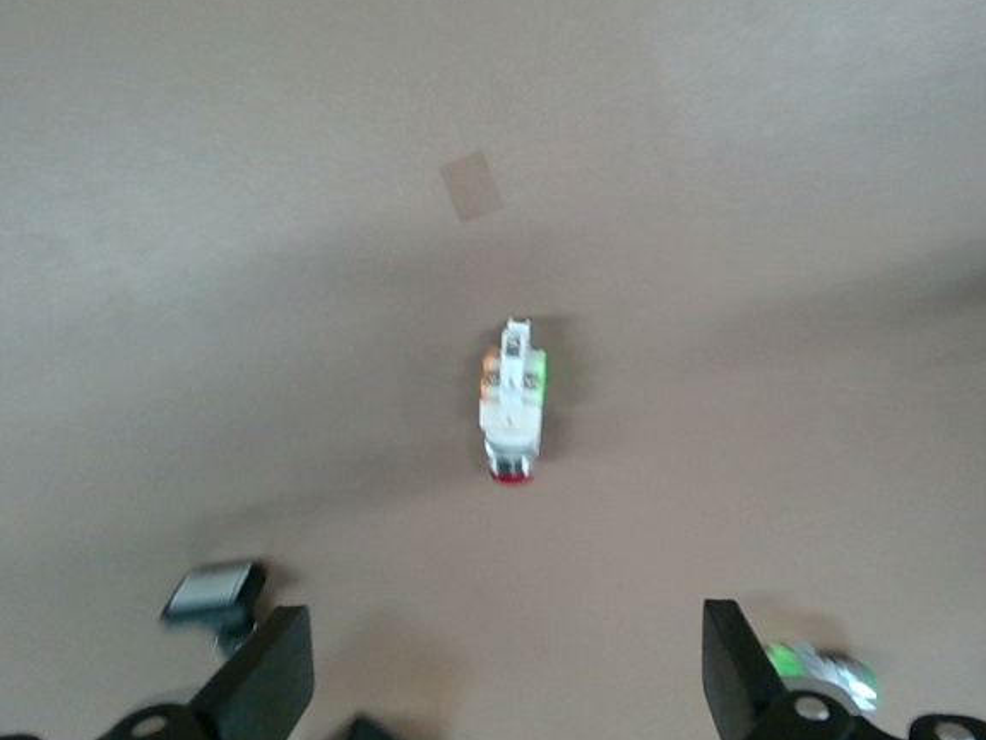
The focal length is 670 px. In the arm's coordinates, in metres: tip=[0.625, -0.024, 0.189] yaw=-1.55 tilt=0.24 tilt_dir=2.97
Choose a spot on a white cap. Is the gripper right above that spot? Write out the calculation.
White cap: pixel (214, 591)
Spot straight below the gripper: (550, 364)
Error right in the picture ≈ -0.198 m
Error up in the picture ≈ -0.131 m
Picture right, in the arm's axes = (cos(yaw), sin(yaw)) = (cos(-1.55), sin(-1.55)) = (0.021, -1.000)
Picture up, in the arm's axes = (-sin(yaw), cos(yaw)) = (1.000, 0.021)
Move = error right × picture right + error up × picture up = -0.198 × (0.021, -1.000) + (-0.131) × (1.000, 0.021) = (-0.135, 0.195) m
Goal = tip + move = (0.625, -0.024) + (-0.135, 0.195) = (0.490, 0.171) m
Length of the move = √((-0.135)² + 0.195²) = 0.237 m
Lined up (within 0.02 m)? 0.237 ≥ 0.02, so no
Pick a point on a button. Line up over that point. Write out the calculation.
Button: pixel (512, 403)
Spot straight below the gripper: (550, 364)
Error right in the picture ≈ -0.017 m
Error up in the picture ≈ -0.010 m
Picture right, in the arm's axes = (cos(yaw), sin(yaw)) = (cos(-1.55), sin(-1.55)) = (0.021, -1.000)
Picture up, in the arm's axes = (-sin(yaw), cos(yaw)) = (1.000, 0.021)
Move = error right × picture right + error up × picture up = -0.017 × (0.021, -1.000) + (-0.010) × (1.000, 0.021) = (-0.010, 0.017) m
Goal = tip + move = (0.625, -0.024) + (-0.010, 0.017) = (0.615, -0.007) m
Length of the move = √((-0.010)² + 0.017²) = 0.01972 m
Lined up to begin with (within 0.02 m)? 0.01972 < 0.02, so yes
